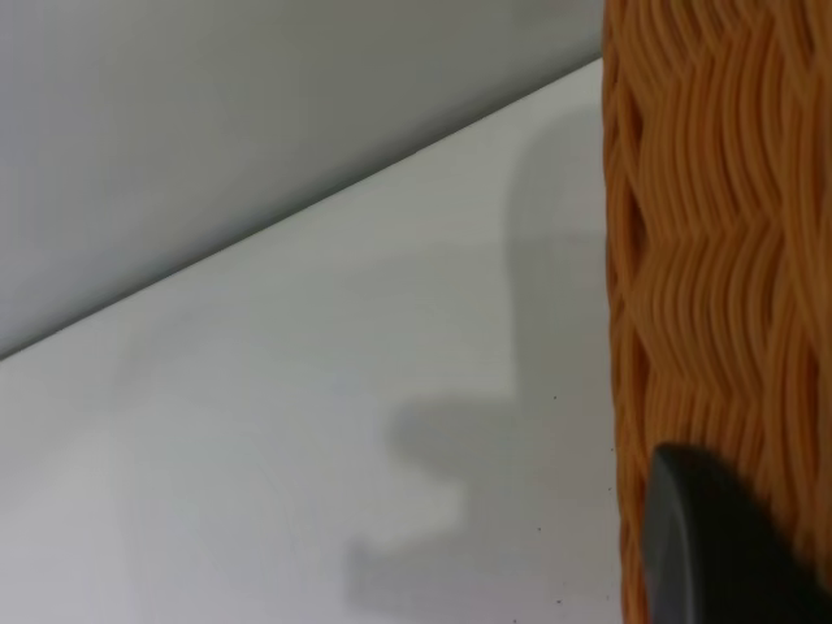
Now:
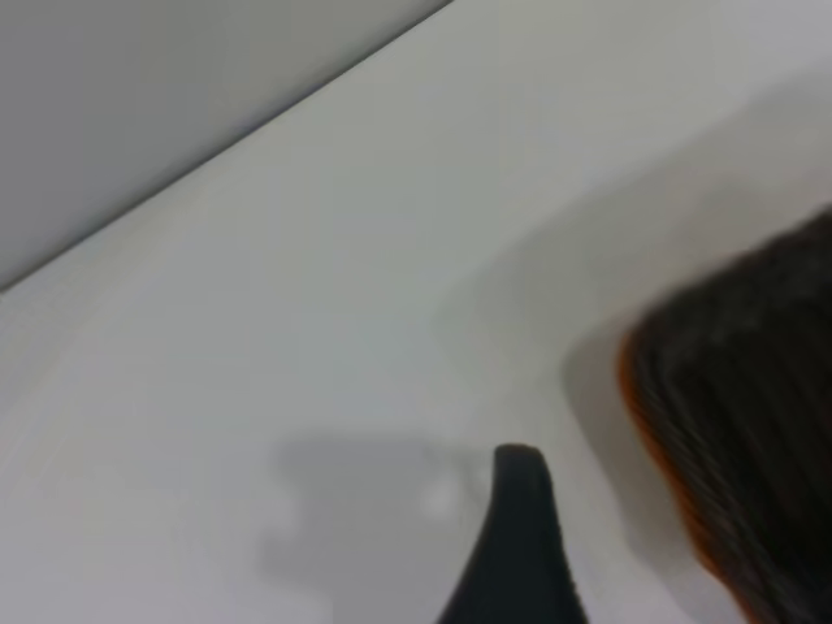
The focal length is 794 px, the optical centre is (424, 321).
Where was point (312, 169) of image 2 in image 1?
[461, 229]
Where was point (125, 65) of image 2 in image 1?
[196, 47]
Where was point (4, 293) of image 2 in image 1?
[22, 343]
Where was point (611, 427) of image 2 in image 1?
out of view
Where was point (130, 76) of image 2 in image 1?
[205, 64]
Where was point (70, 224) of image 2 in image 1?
[120, 262]
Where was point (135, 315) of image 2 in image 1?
[181, 404]
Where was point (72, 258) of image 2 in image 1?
[115, 308]
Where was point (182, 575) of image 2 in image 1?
out of view
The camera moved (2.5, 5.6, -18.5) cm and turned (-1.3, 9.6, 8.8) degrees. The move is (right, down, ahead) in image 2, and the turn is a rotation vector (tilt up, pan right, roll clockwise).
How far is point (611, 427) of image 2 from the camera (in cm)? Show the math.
Match in image 1: out of view, so can't triangulate
Depth by eye ≈ 52.1 cm
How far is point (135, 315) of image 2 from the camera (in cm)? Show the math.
Match in image 1: (181, 404)
Lens distortion: small
With the camera's turn undone = (181, 404) rotated by (1.3, -9.6, -8.8) degrees = (43, 440)
Shift in y = 440 - 315 = 125 px
Pixels from centre = 440 - 321 = 119 px
Depth = (focal length · move down - pixels from centre · move ahead) / shift = (794 · 5.6 - 119 · (-18.5)) / 125 = (4446.4 - (-2201.5)) / 125 = 6647.9 / 125 = 53.2 cm
